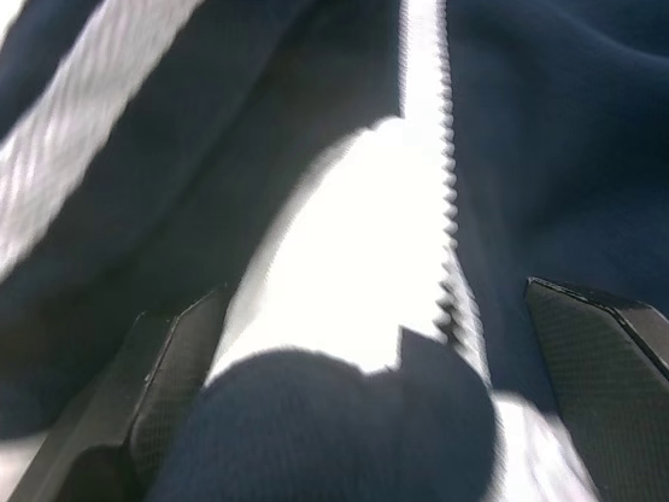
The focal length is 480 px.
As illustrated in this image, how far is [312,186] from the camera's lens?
0.096m

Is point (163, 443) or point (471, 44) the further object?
point (471, 44)

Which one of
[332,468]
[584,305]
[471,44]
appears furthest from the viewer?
[471,44]

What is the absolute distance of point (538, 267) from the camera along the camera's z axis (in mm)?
107

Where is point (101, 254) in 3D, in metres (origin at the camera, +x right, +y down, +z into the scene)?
(-0.036, 0.000, 0.072)

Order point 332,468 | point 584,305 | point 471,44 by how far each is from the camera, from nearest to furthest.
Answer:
point 332,468 → point 584,305 → point 471,44

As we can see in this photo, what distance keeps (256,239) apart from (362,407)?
4.8 cm

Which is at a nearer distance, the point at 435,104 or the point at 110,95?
the point at 110,95

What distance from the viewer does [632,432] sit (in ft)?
0.227

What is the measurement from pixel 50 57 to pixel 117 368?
45 mm

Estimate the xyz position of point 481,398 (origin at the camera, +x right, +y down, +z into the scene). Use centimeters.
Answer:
(2.1, 2.2, 6.9)

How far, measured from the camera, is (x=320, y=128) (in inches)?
4.03

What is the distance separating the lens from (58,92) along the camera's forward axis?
6.6 centimetres

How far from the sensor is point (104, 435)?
58mm

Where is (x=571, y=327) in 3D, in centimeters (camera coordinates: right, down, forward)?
(4.2, 1.3, 8.3)

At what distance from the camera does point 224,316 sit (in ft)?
0.303

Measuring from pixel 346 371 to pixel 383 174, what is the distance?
0.046 m

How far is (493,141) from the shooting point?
4.38 inches

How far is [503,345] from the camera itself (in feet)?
0.329

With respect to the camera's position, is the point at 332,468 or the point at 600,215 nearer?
the point at 332,468

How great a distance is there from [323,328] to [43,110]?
1.96 inches

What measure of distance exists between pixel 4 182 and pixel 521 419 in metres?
0.093

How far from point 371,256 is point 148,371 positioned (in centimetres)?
3.9
